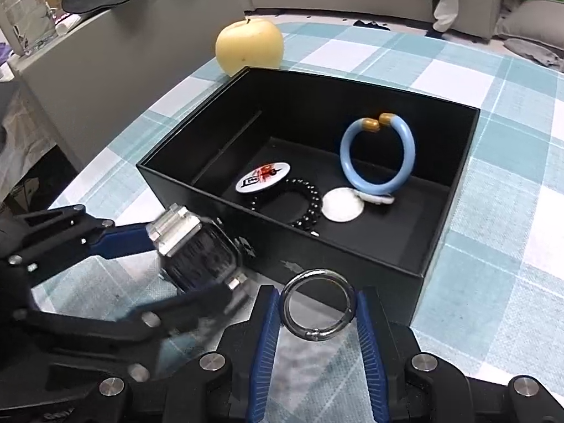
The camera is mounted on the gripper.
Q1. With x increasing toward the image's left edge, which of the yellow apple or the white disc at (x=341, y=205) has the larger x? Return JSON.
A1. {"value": "the yellow apple"}

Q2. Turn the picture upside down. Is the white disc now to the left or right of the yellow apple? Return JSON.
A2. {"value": "left"}

